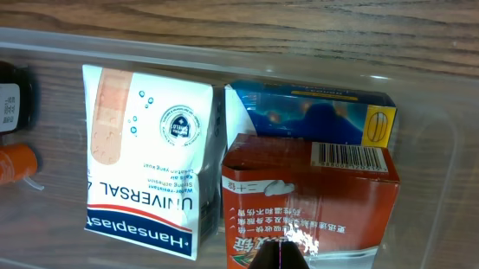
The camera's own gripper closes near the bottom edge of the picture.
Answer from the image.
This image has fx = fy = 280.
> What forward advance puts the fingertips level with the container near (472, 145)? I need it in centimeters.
8.6
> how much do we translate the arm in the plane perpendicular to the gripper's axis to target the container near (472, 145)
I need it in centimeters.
12.1 right, 0.5 up
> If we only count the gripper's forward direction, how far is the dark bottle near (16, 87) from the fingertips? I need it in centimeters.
12.6
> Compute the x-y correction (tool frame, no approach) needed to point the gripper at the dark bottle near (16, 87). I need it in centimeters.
18.4 left, 3.2 up
